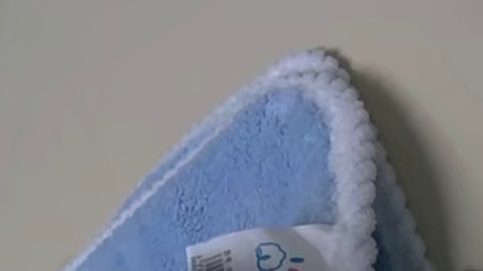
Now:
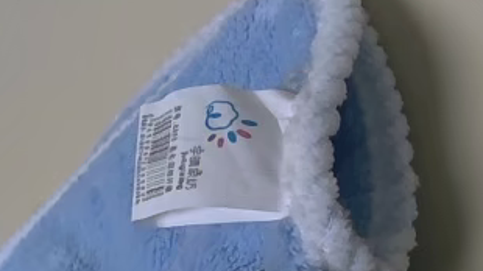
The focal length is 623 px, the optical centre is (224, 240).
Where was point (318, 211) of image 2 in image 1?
moved
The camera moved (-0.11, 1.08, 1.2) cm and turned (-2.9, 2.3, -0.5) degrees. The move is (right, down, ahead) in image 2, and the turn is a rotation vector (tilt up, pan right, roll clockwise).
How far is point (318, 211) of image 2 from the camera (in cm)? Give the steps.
Match in image 1: it moved, so can't triangulate
Depth by eye ≈ 11.3 cm
